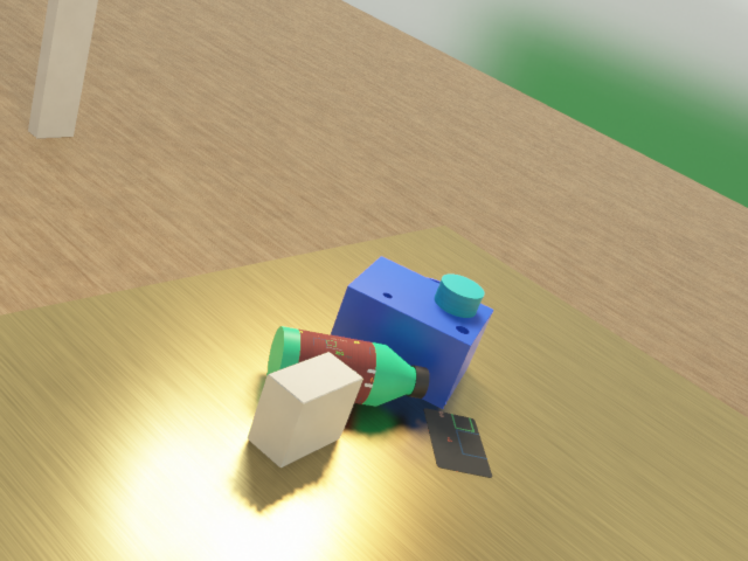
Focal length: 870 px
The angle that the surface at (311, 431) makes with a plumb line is 0°.
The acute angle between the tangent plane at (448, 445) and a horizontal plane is 0°.
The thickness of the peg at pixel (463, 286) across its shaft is 4.6 centimetres.
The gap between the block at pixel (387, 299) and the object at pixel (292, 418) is 10.8 centimetres.
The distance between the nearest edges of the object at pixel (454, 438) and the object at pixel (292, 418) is 8.9 centimetres.
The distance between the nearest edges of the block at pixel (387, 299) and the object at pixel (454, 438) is 0.6 centimetres.
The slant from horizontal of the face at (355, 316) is 90°.
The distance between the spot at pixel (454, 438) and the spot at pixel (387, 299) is 14.7 centimetres.
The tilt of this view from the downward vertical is 64°.
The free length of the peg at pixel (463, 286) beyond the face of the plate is 2.3 centimetres.
